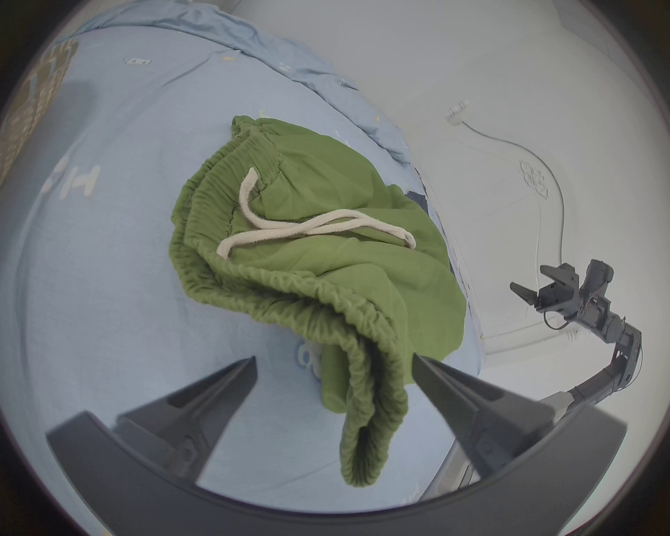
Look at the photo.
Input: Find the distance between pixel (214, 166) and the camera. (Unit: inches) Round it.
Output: 3 in
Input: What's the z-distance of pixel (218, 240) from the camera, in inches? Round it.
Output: 3 in
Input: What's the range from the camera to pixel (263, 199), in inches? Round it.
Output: 4 in
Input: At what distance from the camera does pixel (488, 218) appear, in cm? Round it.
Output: 69 cm
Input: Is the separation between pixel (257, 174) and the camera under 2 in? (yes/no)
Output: no
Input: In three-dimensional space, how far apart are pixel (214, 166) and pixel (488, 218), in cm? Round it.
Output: 102 cm
